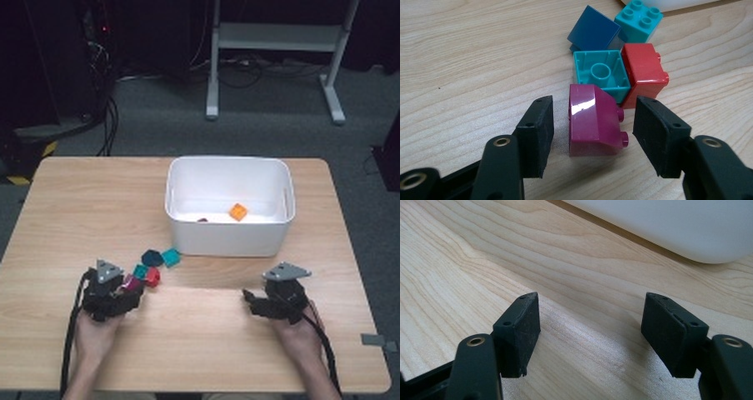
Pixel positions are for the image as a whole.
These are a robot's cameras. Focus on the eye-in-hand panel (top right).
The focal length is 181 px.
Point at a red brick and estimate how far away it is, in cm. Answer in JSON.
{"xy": [643, 72], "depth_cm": 10.5}
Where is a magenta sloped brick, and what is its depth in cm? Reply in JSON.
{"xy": [593, 121], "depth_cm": 8.7}
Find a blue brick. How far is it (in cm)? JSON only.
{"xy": [593, 32], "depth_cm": 13.1}
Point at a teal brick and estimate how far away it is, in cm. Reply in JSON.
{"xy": [602, 75], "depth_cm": 12.2}
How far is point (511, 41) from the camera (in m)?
0.15
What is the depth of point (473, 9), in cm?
16.8
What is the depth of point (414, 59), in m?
0.14
